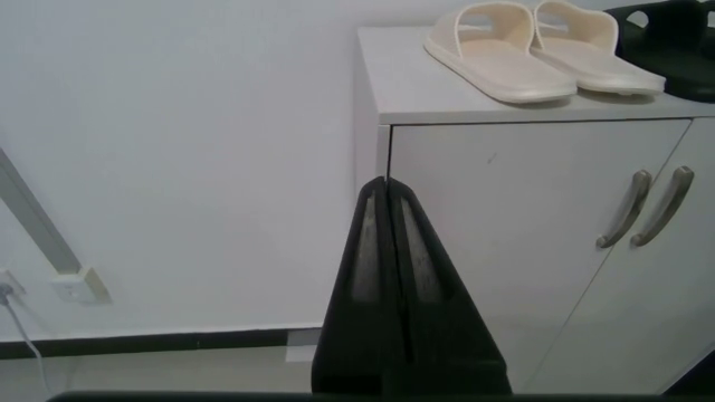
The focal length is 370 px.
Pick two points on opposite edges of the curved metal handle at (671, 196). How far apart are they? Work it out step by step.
True size ≈ 7.6 cm
Endpoints: (640, 245), (690, 168)
Size in pixels = √((690 - 640)² + (245 - 168)²) = 92 px
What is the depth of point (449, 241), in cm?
29.6
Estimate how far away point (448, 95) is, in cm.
24.3
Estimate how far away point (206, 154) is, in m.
0.482
